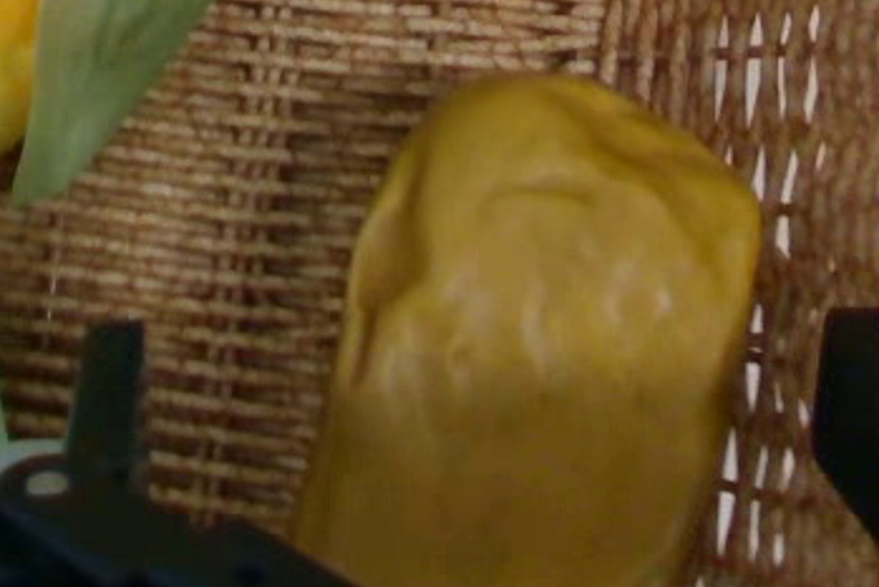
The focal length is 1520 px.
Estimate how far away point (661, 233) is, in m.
0.193
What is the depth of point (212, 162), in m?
0.250
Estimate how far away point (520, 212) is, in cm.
19.5
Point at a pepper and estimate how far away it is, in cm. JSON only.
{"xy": [522, 432], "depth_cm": 19.3}
